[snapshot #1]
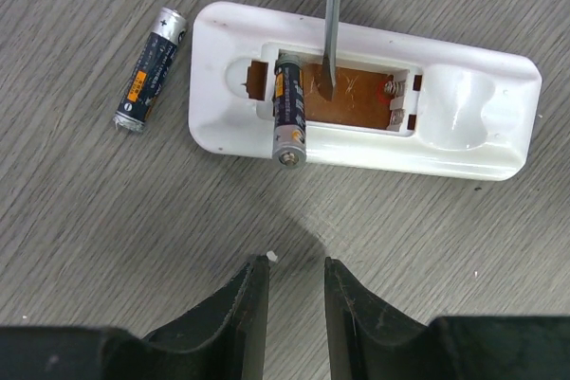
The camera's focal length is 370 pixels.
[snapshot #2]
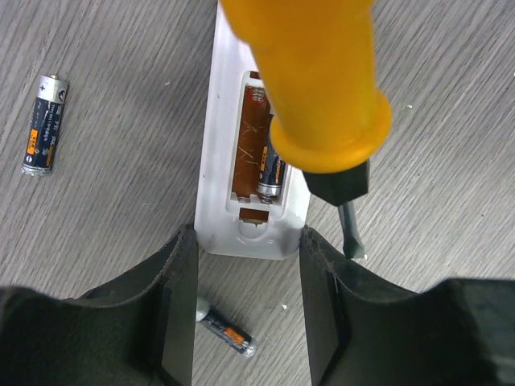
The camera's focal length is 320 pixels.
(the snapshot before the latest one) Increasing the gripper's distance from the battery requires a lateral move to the right.
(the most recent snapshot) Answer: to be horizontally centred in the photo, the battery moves right.
